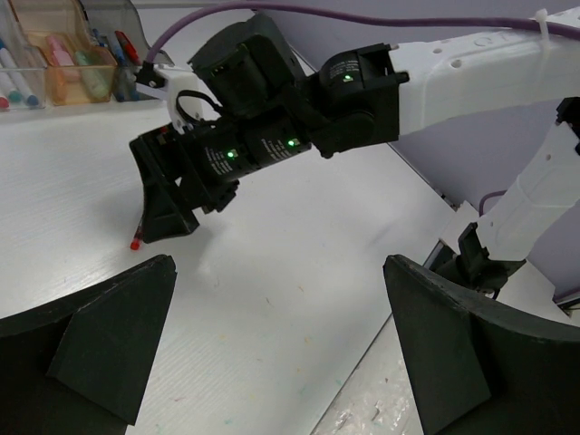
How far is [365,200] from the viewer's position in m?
0.65

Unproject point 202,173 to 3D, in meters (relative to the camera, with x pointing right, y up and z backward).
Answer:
(-0.088, 0.048, -0.347)

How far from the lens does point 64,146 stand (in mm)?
424

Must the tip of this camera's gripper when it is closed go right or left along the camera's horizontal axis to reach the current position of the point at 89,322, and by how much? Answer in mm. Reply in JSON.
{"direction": "left", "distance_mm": 46}

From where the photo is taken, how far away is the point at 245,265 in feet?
1.49

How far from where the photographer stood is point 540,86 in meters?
0.28

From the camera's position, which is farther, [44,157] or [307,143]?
[44,157]

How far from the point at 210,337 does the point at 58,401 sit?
0.32 meters

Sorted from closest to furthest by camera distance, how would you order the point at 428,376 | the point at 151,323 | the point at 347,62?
the point at 428,376 → the point at 151,323 → the point at 347,62

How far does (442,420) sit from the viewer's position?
96mm

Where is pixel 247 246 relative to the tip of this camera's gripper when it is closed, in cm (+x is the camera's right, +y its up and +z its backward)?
(-5.4, -1.5, -32.3)

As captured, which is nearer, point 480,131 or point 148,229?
point 148,229

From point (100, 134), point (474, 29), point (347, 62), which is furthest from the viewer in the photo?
point (474, 29)

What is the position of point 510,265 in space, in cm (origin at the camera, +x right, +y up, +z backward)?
(30.2, -6.0, -48.6)

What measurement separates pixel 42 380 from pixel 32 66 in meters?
0.49

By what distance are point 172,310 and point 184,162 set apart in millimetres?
160

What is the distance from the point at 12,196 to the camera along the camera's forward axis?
1.200ft

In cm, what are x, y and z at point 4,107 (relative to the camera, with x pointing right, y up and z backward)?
(-33.9, 13.6, -41.3)

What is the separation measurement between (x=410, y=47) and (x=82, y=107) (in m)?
0.42

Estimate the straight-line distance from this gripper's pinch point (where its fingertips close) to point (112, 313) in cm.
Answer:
6.7

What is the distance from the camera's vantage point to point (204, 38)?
2.253 feet

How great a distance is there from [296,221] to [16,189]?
34.3 centimetres

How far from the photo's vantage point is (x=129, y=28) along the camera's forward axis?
0.55 meters

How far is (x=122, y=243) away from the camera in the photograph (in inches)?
15.55

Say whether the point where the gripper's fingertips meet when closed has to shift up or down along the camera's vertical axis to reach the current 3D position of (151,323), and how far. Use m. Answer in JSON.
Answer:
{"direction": "down", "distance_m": 0.020}

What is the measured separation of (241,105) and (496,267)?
41.6 cm

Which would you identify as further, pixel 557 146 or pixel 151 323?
pixel 557 146
